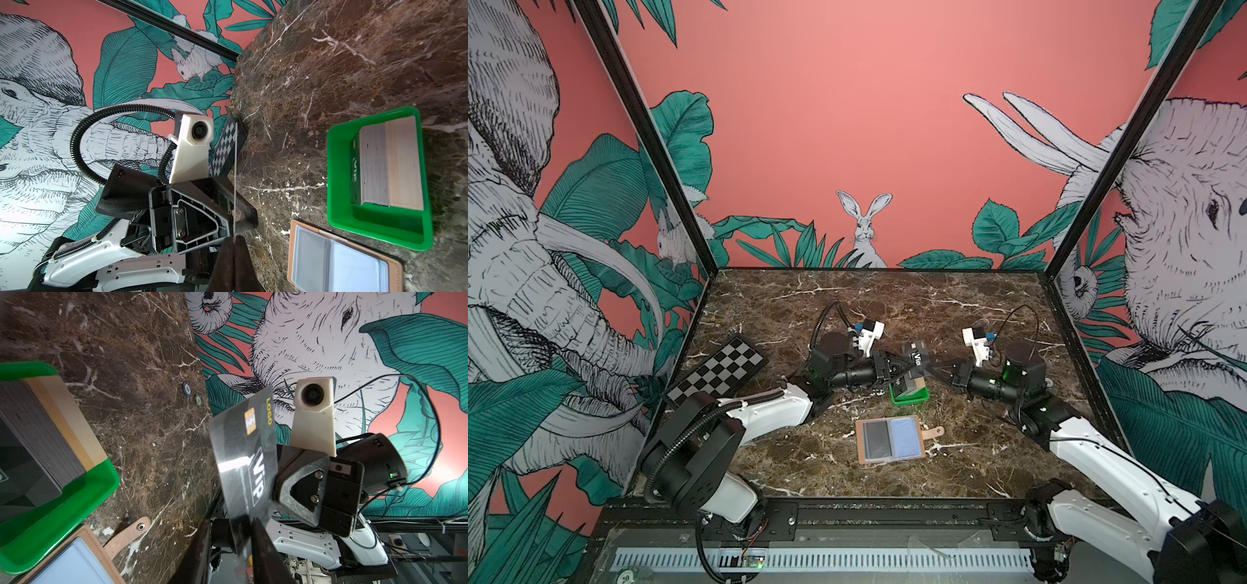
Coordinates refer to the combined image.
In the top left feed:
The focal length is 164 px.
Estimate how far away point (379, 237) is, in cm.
17.1
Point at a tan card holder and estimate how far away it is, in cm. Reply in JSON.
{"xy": [293, 252], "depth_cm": 30.4}
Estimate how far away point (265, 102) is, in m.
0.49
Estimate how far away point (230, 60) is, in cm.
81.5
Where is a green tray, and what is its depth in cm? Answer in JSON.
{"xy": [334, 177], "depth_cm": 23.0}
